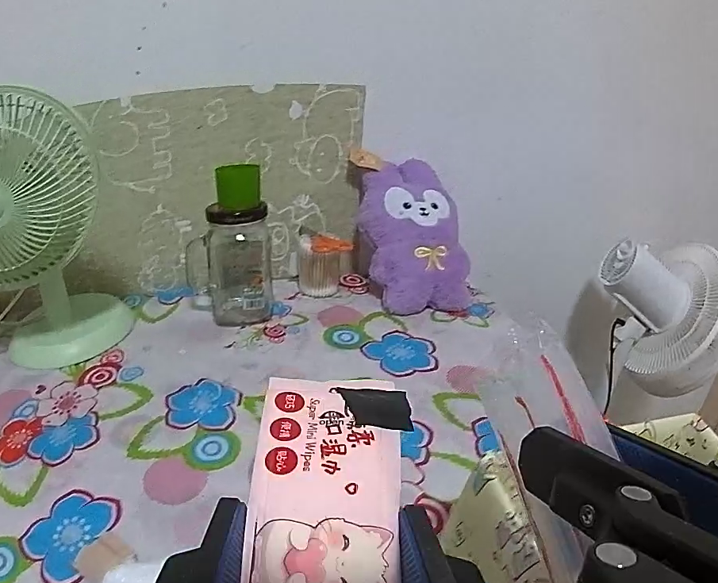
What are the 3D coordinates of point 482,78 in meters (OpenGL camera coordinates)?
(0.190, 0.332, -0.682)

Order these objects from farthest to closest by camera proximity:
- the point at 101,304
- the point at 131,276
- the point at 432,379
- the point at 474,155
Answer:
the point at 474,155 > the point at 131,276 > the point at 101,304 > the point at 432,379

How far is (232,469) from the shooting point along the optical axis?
0.36 metres

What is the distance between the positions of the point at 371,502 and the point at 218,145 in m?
0.60

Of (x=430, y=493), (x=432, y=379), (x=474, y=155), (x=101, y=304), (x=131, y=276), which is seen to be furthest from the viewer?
(x=474, y=155)

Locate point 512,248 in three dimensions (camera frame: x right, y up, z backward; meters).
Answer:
(0.263, 0.080, -0.813)

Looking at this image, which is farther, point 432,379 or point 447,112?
point 447,112

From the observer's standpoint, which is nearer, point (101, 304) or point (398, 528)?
point (398, 528)

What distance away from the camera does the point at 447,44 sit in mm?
650

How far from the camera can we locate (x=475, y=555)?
0.769 feet

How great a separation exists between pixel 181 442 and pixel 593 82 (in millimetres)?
827

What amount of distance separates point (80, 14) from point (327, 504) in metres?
0.67

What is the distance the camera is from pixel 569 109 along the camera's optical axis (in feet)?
2.42

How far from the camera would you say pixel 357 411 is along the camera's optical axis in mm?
135

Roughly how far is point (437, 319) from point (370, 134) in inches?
11.00

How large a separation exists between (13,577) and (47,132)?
37.6 cm

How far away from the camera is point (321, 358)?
0.52m

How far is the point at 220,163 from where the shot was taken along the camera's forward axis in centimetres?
63.6

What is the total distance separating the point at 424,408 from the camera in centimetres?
44.6

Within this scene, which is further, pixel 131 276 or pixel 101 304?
pixel 131 276

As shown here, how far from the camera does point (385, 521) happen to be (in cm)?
11.0

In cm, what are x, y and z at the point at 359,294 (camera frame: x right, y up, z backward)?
(0.1, -0.4, -67.4)

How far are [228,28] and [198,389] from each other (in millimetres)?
463
